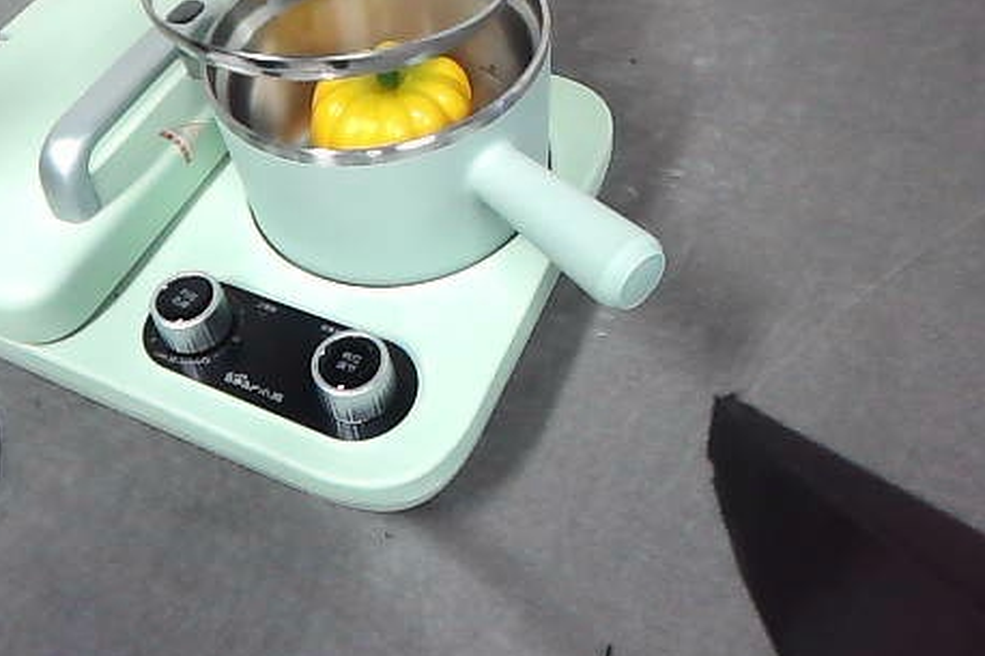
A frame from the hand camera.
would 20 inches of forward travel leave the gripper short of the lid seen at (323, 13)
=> no
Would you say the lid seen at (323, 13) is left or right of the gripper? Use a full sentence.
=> The lateral correction needed for the lid seen at (323, 13) is to the left.
